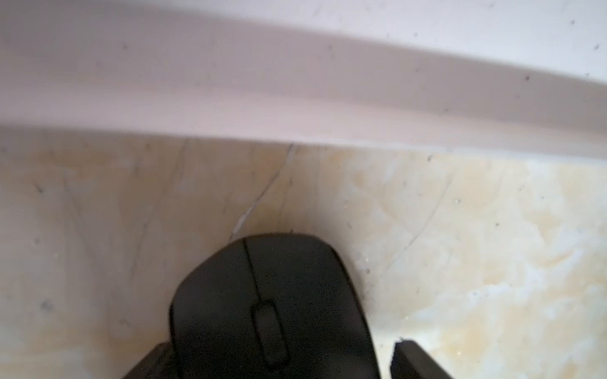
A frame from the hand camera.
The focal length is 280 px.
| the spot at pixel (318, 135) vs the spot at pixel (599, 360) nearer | the spot at pixel (318, 135) |
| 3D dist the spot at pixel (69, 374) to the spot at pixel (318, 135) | 10.8 centimeters |
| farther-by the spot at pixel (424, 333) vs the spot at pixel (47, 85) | 5.4 centimeters |
